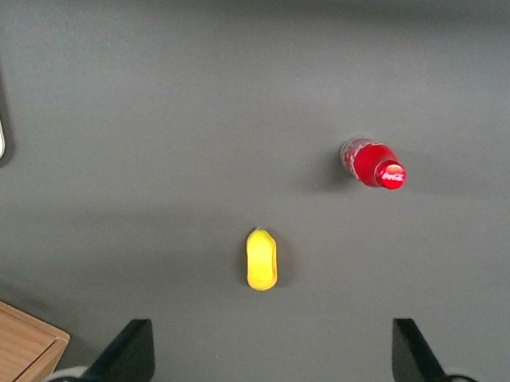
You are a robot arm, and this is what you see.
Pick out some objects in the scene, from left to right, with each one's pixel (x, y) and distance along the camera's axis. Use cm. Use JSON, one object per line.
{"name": "yellow plastic object", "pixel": [260, 246], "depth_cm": 58.3}
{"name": "red coca-cola bottle", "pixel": [373, 163], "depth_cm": 47.0}

